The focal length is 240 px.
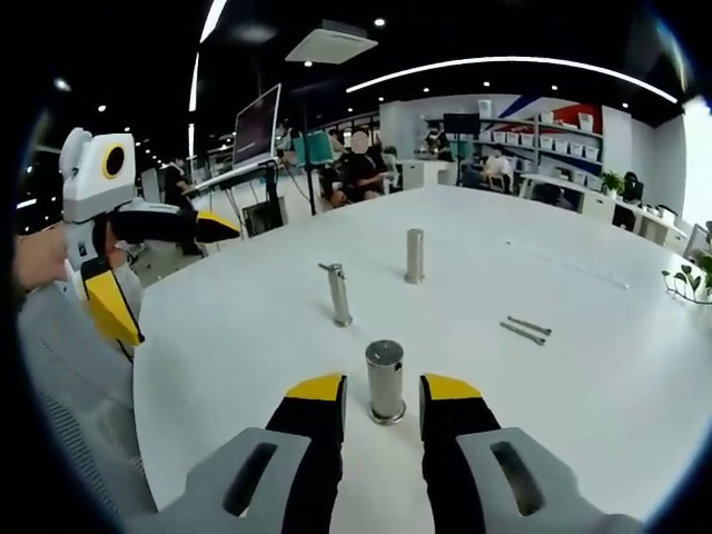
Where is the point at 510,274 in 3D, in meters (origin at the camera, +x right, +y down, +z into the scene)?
(0.196, 0.003, 0.294)

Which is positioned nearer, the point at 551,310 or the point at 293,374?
the point at 293,374

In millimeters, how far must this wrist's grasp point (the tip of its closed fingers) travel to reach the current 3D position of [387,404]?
19

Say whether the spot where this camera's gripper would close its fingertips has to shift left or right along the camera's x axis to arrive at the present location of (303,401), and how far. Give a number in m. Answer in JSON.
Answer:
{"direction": "left", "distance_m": 0.031}

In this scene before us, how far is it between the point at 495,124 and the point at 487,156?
842mm

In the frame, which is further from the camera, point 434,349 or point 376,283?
point 376,283

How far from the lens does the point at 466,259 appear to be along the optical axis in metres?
0.340

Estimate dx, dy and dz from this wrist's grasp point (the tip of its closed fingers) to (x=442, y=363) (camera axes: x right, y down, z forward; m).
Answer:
(0.055, 0.014, 0.054)

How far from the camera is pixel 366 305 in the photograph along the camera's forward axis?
25.9 centimetres

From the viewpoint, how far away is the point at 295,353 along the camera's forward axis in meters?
0.199

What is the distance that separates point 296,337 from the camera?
21.8 cm

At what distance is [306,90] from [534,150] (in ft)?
14.861

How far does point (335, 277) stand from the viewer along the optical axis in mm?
204

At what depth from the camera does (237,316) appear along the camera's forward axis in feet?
0.820

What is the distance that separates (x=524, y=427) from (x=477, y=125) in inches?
162.64

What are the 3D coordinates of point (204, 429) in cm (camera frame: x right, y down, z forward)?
(-13.0, 12.3, 11.7)

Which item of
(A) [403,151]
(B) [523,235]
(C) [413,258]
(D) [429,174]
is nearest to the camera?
(C) [413,258]

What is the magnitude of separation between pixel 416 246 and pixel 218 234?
0.698 ft

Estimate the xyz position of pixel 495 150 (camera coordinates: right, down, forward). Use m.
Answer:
(2.754, -2.687, 4.217)

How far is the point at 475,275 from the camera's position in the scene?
299 mm

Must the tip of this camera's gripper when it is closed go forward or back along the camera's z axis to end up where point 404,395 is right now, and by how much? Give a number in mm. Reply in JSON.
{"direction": "forward", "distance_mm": 31}

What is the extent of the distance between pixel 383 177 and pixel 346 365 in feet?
8.103

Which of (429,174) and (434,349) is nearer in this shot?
(434,349)

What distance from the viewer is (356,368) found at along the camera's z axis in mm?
182

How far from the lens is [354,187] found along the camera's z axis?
7.476ft

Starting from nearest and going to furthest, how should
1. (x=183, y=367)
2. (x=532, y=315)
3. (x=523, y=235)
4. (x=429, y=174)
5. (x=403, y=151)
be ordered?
1. (x=183, y=367)
2. (x=532, y=315)
3. (x=523, y=235)
4. (x=429, y=174)
5. (x=403, y=151)

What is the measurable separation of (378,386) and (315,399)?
0.046m
